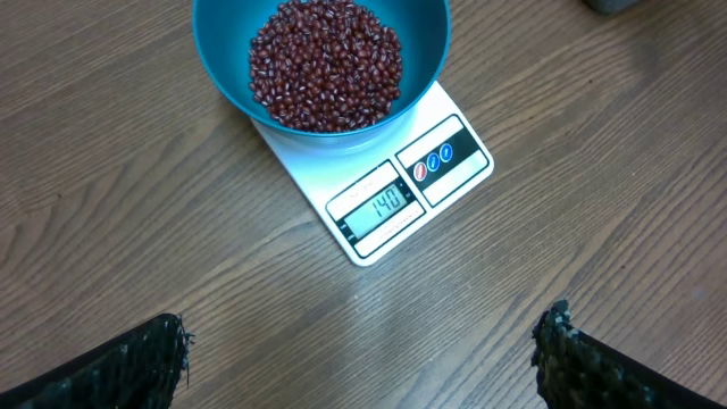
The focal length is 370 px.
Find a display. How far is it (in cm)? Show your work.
Location: (382, 206)
Opposite edges: (351, 229), (401, 193)
Apparent span = √((401 − 351)² + (229 − 193)²) = 62 px
Real span ≈ 5.1 cm
Depth = focal length × real span ÷ apparent span = 370 × 5.1 ÷ 62 = 30.4 cm
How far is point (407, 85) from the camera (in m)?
0.287
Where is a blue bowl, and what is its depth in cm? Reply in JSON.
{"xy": [228, 21], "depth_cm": 26.2}
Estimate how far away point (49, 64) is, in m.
0.323
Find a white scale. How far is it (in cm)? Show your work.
Location: (382, 177)
Opposite edges: (307, 196), (448, 96)
Apparent span = √((448 − 307)² + (196 − 96)²) = 173 px
Real span ≈ 15.0 cm
Depth = focal length × real span ÷ apparent span = 370 × 15.0 ÷ 173 = 32.1 cm
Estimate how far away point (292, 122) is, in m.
0.277
